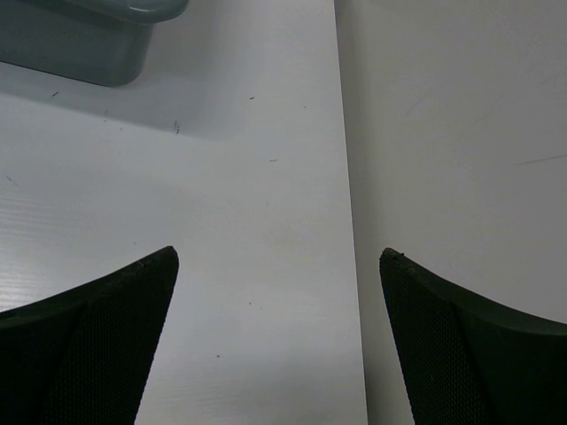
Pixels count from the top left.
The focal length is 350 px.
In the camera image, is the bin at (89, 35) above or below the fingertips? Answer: Above
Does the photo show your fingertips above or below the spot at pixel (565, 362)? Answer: Above
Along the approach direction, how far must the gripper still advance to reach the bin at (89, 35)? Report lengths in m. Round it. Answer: Roughly 0.21 metres
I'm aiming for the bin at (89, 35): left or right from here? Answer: Left
